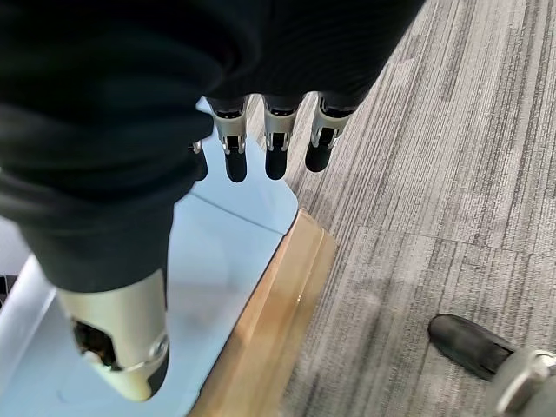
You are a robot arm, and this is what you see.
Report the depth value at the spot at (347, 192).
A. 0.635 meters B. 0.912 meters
A.
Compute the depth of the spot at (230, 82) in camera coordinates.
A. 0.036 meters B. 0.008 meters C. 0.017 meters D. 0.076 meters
D.
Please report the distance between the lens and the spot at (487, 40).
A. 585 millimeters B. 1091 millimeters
A.
